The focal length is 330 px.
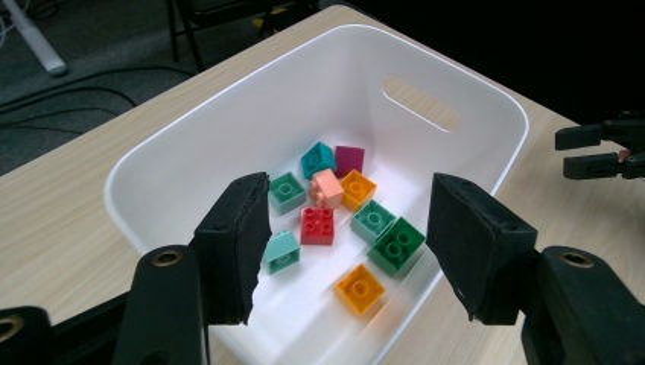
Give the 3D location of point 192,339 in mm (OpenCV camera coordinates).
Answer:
(-19, 24, 49)

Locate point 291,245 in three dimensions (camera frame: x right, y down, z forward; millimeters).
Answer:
(-26, 56, 287)

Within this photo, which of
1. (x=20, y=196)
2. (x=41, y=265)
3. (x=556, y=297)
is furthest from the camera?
(x=20, y=196)

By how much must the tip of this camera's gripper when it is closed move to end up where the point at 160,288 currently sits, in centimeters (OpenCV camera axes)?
(-4.0, 1.3, -5.3)

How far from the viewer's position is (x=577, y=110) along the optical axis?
683 mm

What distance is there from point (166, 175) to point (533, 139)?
45.2 cm

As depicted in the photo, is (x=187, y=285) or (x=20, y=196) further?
(x=20, y=196)

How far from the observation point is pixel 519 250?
7.0 centimetres

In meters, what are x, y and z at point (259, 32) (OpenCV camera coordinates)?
(-0.292, -0.708, 1.558)

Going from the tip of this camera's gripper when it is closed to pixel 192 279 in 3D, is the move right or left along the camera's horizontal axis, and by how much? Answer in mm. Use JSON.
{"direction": "left", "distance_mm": 35}

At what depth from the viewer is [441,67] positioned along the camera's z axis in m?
0.274

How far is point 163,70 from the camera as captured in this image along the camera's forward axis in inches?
55.94

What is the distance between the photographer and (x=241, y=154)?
0.288m

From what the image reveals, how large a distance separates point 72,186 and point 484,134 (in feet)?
1.353

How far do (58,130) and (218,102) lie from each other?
51.53 inches

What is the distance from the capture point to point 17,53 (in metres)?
1.413

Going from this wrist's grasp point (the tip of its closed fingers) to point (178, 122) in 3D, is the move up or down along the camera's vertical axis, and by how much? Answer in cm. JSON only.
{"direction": "up", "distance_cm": 4.5}

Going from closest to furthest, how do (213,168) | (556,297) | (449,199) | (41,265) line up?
(556,297) < (449,199) < (213,168) < (41,265)

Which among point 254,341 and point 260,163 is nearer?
point 254,341

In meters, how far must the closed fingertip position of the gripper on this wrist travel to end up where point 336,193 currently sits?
0.206

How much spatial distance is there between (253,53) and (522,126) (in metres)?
0.400

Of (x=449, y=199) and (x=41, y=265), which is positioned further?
(x=41, y=265)

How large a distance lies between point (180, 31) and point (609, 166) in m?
1.712

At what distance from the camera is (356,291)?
11.25 inches

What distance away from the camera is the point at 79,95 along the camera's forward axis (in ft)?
4.262

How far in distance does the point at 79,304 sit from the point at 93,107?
4.127 ft

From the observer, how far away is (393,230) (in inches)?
12.57
